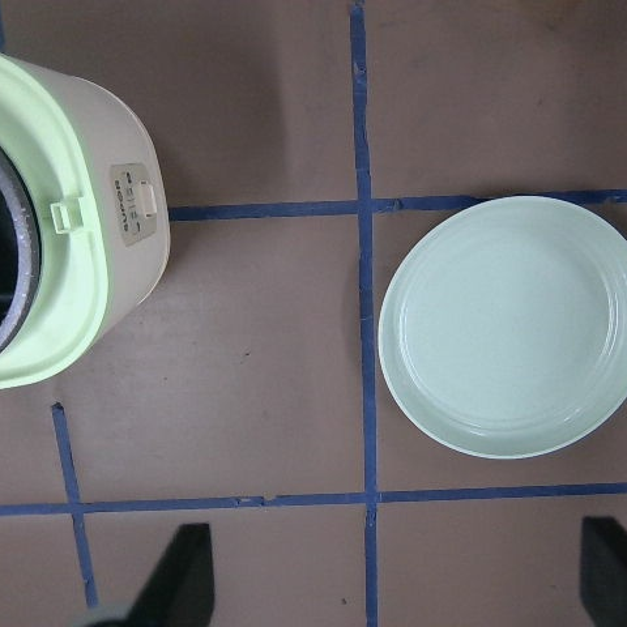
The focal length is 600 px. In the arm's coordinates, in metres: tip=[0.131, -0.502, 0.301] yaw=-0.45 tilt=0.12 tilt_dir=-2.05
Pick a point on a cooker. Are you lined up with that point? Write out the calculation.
Cooker: at (85, 299)
Where the gripper would land: (366, 304)
Offset right in the picture ≈ -0.139 m
Offset up in the picture ≈ 0.037 m
Picture right, in the arm's axes = (cos(yaw), sin(yaw)) = (cos(-0.45), sin(-0.45)) = (0.900, -0.435)
Picture up, in the arm's axes = (-sin(yaw), cos(yaw)) = (0.435, 0.900)
Move = offset right × picture right + offset up × picture up = -0.139 × (0.900, -0.435) + 0.037 × (0.435, 0.900) = (-0.109, 0.094) m
Target = tip + move = (0.131, -0.502) + (-0.109, 0.094) = (0.022, -0.408) m
Distance to move = √((-0.109)² + 0.094²) = 0.144 m
Lined up (within 0.02 m)? 0.144 ≥ 0.02, so no
